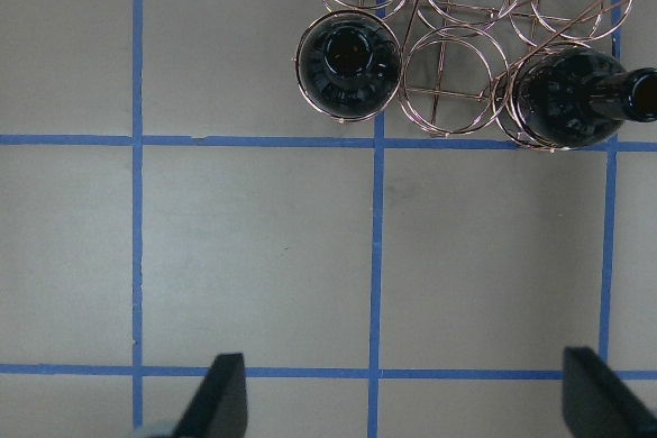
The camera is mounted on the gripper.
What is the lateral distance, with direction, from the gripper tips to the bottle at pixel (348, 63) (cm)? left by 1.9 centimeters
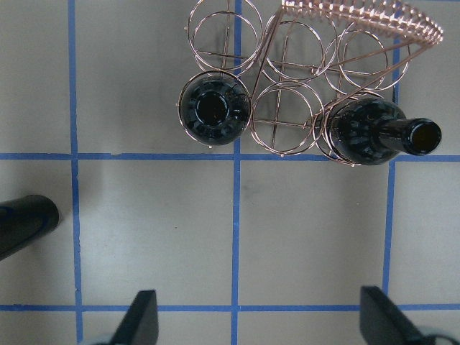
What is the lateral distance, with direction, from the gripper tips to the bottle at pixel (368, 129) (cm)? right by 12.2 centimeters
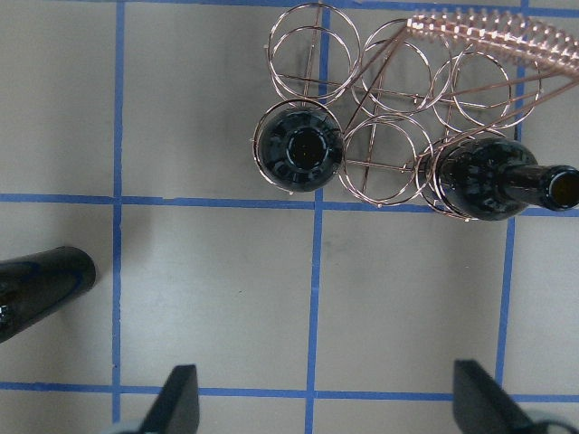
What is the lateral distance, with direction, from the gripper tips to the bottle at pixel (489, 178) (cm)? right by 14.6 centimeters
